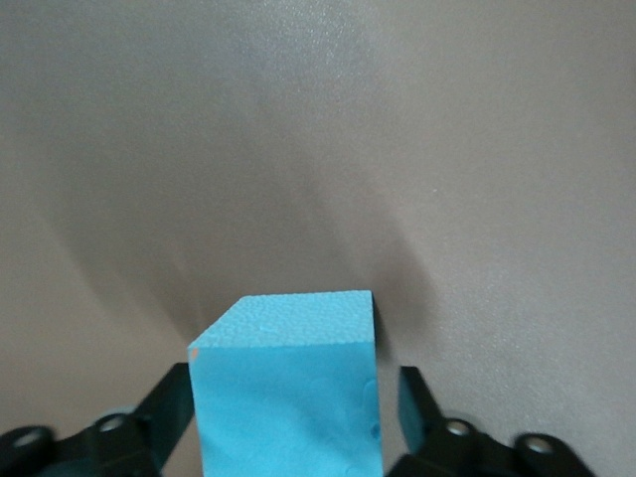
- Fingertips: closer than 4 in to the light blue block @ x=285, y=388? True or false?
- True
